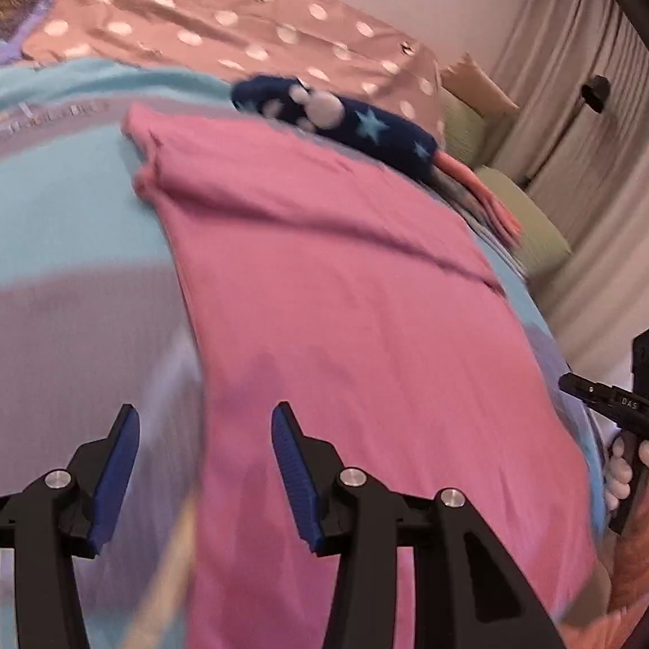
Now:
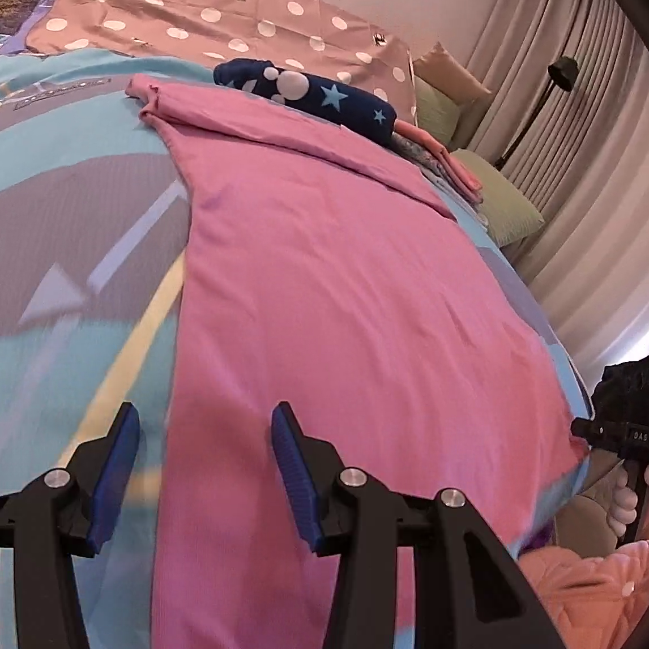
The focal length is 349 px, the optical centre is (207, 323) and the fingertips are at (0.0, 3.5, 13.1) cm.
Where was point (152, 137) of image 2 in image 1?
[152, 224]
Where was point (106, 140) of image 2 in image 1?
[95, 216]
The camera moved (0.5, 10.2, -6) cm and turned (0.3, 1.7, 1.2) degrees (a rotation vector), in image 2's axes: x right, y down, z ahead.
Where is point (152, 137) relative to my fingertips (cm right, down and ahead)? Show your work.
Same point in image 1: (152, 224)
Lens distortion: too large to triangulate
Depth: about 26.9 cm
Right of the camera: about -4.8 cm
Down from the camera: about -16.1 cm
Offset = (right, down, depth) - fingertips = (-4.8, -16.1, 26.9) - (0.0, 3.5, 13.1) = (-4.8, -19.6, 13.8) cm
If I closed now, would that point be between the fingertips? no
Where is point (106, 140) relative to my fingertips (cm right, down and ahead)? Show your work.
Same point in image 1: (95, 216)
Lens distortion: too large to triangulate
Depth: about 26.8 cm
Right of the camera: about -9.0 cm
Down from the camera: about -16.2 cm
Offset = (right, down, depth) - fingertips = (-9.0, -16.2, 26.8) - (0.0, 3.5, 13.1) = (-9.0, -19.7, 13.7) cm
If I closed now, would that point be between the fingertips? no
